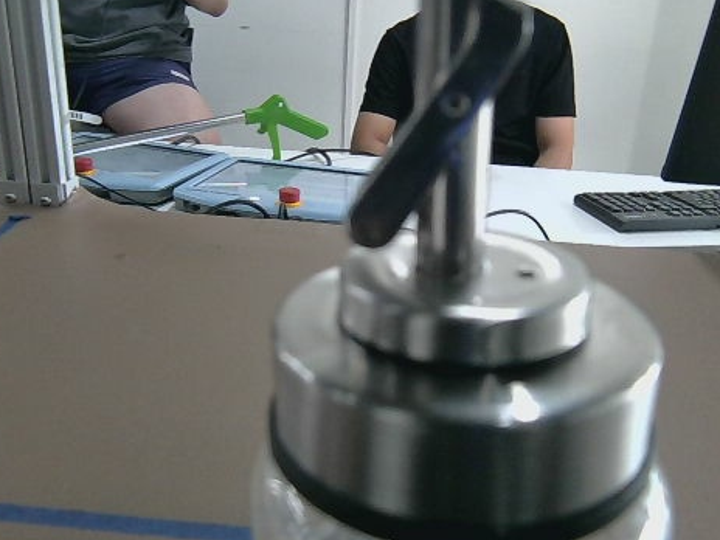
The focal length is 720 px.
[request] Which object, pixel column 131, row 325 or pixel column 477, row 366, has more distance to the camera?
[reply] Pixel column 131, row 325.
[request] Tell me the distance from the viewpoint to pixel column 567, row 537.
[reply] 16.8 cm.
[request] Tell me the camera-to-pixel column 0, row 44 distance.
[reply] 60.9 cm.
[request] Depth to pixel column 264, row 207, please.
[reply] 94.3 cm.
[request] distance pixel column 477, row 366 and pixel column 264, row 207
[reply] 79.9 cm.
